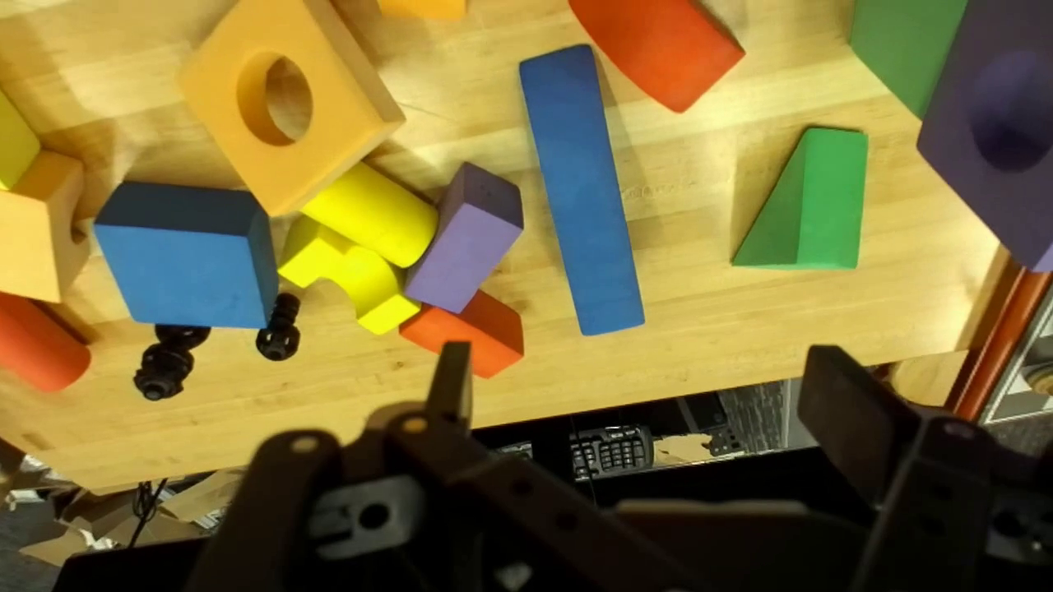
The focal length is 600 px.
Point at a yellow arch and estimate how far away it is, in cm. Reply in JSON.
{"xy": [362, 279], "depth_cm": 35.2}
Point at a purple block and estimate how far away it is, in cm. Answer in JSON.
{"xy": [470, 238], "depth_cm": 32.0}
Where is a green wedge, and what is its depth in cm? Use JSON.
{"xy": [823, 206], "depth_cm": 32.4}
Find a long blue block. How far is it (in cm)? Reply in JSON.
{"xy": [585, 198], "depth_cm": 30.8}
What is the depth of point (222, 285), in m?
0.334
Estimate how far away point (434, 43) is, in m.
0.280
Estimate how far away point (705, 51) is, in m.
0.251
